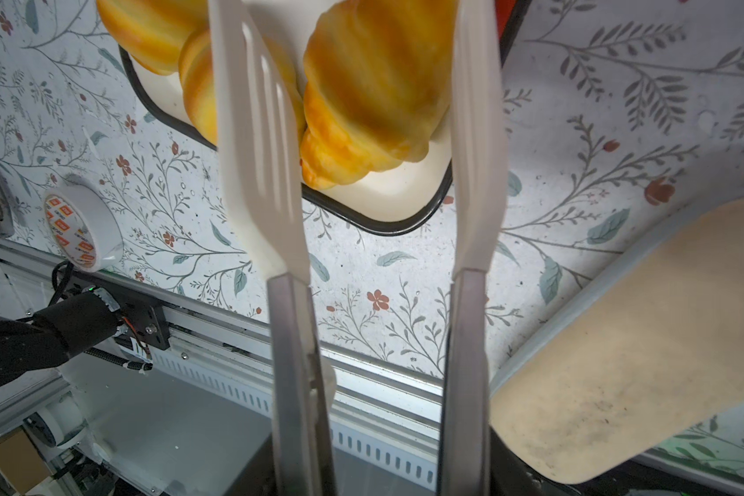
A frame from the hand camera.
**Question:** After mirroring the image left-to-right, would the pale beige block located at (651, 341) sit to the left or right of the croissant located at (372, 91)?
**Answer:** left

**Question:** Which edge should a side-to-side scan start from, right or left, if the croissant located at (372, 91) is meant to come ahead of the pale beige block located at (651, 341)?
**Answer:** left

